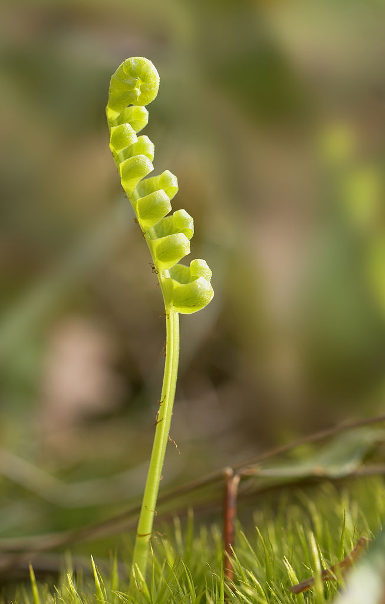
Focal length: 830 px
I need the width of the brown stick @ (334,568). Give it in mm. about 2 millimetres
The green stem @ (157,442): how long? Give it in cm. about 4.2 centimetres
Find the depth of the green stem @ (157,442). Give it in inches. about 5.2 inches
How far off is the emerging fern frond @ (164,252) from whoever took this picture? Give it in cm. about 12.9 centimetres
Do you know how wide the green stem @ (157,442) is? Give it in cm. about 0.2 centimetres
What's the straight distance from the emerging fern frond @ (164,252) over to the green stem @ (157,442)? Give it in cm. about 3.0 centimetres
